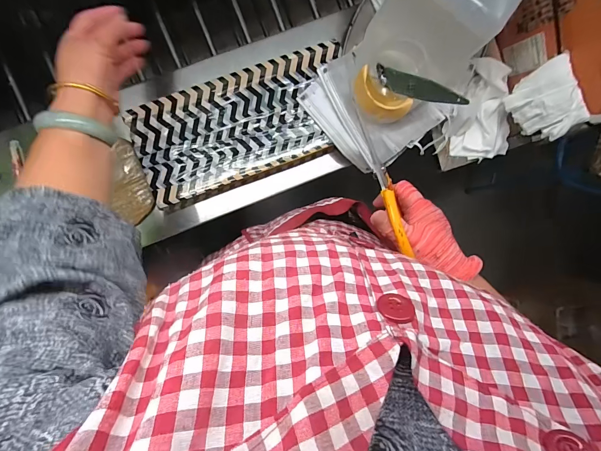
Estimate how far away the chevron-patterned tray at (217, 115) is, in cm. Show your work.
Edge pixels: (123, 121), (338, 42)
Physical size ≈ 34.9 cm
Size in pixels = √((338 − 123)² + (121 − 42)²) = 229 px
Focal length ≈ 320 px
Distance = focal length × physical size ÷ size in pixels = 320 × 34.9 ÷ 229 = 48.8 cm
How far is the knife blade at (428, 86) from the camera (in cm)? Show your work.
Edge pixels: (376, 73), (469, 103)
Physical size ≈ 12.9 cm
Size in pixels = √((469 − 376)² + (103 − 73)²) = 98 px
Distance = focal length × physical size ÷ size in pixels = 320 × 12.9 ÷ 98 = 42.1 cm
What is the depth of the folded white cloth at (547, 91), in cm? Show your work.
Edge pixels: (514, 121), (578, 85)
Physical size ≈ 10.3 cm
Size in pixels = √((578 − 514)² + (121 − 85)²) = 73 px
Distance = focal length × physical size ÷ size in pixels = 320 × 10.3 ÷ 73 = 45.2 cm
